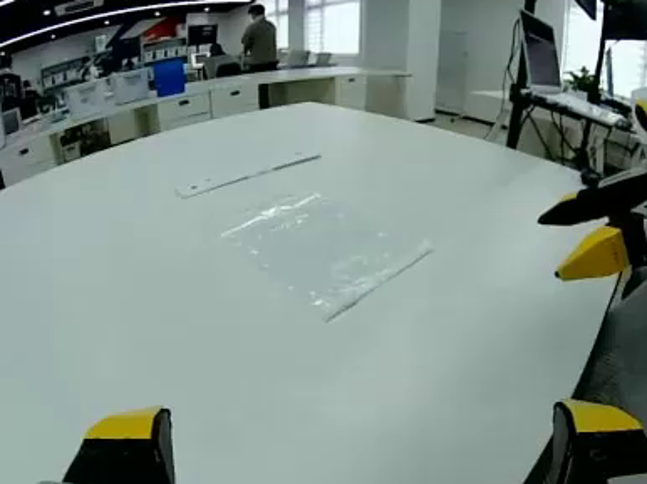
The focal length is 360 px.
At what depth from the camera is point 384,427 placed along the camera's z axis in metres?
0.215

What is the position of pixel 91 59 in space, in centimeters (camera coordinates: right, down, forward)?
(-424.1, -322.2, 472.0)

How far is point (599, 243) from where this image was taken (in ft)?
0.557

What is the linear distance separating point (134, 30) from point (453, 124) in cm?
606.7

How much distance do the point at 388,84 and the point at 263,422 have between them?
415.1 centimetres

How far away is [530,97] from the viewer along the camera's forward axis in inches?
31.51

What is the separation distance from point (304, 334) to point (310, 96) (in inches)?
125.28

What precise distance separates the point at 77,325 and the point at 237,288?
0.599 feet

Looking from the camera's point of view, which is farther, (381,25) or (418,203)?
(381,25)

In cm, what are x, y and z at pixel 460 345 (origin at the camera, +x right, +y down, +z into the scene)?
(11.4, 8.8, 27.5)

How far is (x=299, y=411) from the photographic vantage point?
0.756ft

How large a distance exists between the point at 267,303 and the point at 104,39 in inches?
274.71

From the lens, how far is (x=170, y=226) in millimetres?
474

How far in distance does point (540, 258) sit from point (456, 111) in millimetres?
4987

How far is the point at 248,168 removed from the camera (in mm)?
671

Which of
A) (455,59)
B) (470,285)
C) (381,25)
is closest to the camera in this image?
(470,285)

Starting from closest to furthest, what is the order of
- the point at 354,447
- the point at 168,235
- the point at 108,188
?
1. the point at 354,447
2. the point at 168,235
3. the point at 108,188

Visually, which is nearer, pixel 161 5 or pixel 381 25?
pixel 381 25

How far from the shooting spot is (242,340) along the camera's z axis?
0.291 metres

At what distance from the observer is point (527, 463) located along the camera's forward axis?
0.568 ft

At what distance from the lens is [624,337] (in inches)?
9.32

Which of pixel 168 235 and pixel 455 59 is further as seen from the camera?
pixel 455 59

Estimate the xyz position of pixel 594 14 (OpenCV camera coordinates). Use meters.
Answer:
(0.905, -0.805, 0.761)
